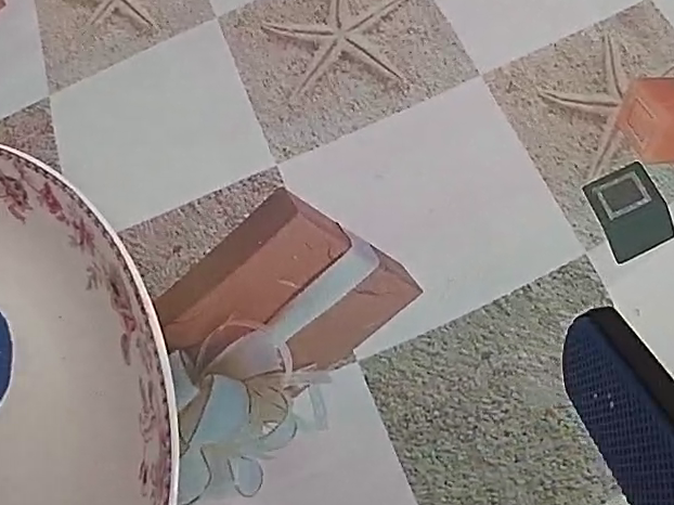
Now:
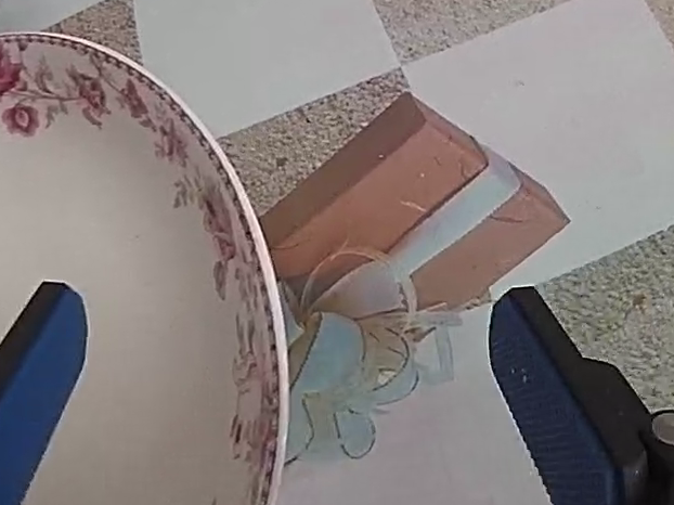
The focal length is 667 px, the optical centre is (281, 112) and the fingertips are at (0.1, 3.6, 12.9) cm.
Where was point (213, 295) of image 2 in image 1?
[120, 362]
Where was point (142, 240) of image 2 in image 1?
[61, 317]
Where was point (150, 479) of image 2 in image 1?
out of view
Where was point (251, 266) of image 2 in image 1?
[147, 335]
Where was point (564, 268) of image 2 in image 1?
[419, 330]
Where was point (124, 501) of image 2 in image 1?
out of view
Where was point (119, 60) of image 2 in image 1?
[37, 165]
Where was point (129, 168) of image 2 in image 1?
[48, 256]
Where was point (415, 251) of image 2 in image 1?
[290, 321]
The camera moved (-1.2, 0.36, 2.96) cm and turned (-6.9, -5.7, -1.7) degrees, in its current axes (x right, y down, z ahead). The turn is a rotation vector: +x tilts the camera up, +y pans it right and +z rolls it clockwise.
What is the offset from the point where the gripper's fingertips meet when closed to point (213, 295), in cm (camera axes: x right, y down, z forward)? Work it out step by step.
In image 1: (120, 362)
Lens distortion: too large to triangulate
Estimated depth: about 14.6 cm
Right of the camera = (x - centre x) * depth / focal length = (213 - 281) * 14.6 / 667 = -1.5 cm
Down from the camera = (y - centre y) * depth / focal length = (295 - 112) * 14.6 / 667 = 4.0 cm
From the fingertips = (right, down, depth) - fingertips = (-1.5, 4.0, 14.6) - (0.1, 3.6, 12.9) = (-1.6, 0.4, 1.7) cm
Is that point where the fingertips would close? no
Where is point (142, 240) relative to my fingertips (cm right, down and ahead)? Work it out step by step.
In image 1: (61, 317)
Lens distortion: too large to triangulate
Estimated depth: about 16.0 cm
Right of the camera = (x - centre x) * depth / focal length = (142 - 281) * 16.0 / 667 = -3.3 cm
Down from the camera = (y - centre y) * depth / focal length = (240 - 112) * 16.0 / 667 = 3.1 cm
From the fingertips = (right, down, depth) - fingertips = (-3.3, 3.1, 16.0) - (0.1, 3.6, 12.9) = (-3.4, -0.5, 3.1) cm
Is that point where the fingertips would close? no
